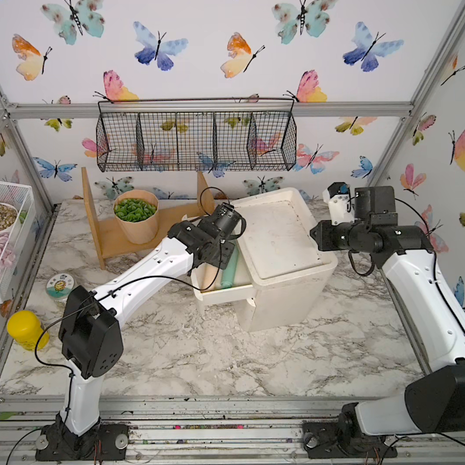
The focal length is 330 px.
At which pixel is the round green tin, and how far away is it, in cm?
(59, 286), 92.1 cm
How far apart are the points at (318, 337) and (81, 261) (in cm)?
76.1
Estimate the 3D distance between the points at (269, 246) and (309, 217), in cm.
12.9
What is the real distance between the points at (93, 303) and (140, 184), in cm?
78.3
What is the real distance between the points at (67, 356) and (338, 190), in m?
0.62
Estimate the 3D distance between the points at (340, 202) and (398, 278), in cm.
23.6
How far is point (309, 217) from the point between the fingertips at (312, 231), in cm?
4.0
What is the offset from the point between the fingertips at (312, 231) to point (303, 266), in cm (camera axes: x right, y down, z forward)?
-3.9, 8.3, -5.0
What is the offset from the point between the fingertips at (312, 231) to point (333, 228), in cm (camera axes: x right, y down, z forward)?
0.5, -0.4, -10.9
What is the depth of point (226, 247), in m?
0.77
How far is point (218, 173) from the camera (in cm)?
119.3
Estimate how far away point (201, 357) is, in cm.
88.2
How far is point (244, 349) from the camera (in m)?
0.89
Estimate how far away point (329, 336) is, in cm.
91.7
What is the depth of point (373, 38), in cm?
83.4
